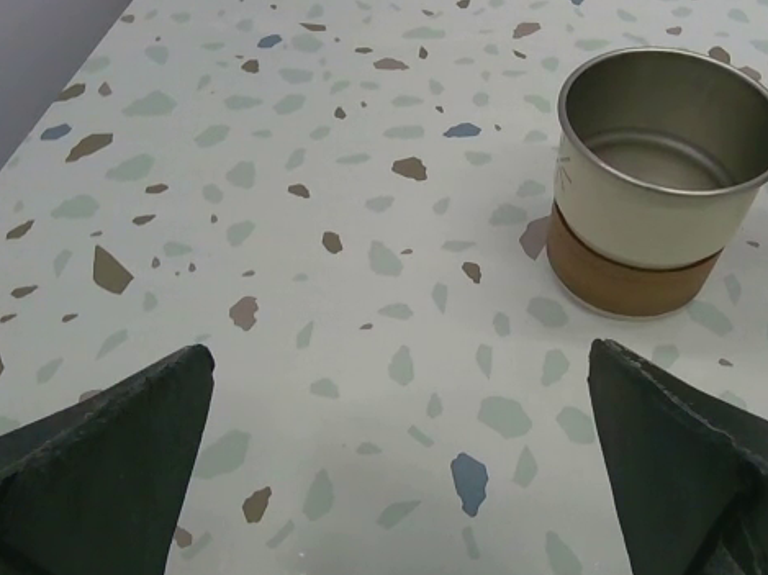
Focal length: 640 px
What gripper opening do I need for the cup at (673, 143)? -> 0.071 m
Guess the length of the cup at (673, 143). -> 0.101 m
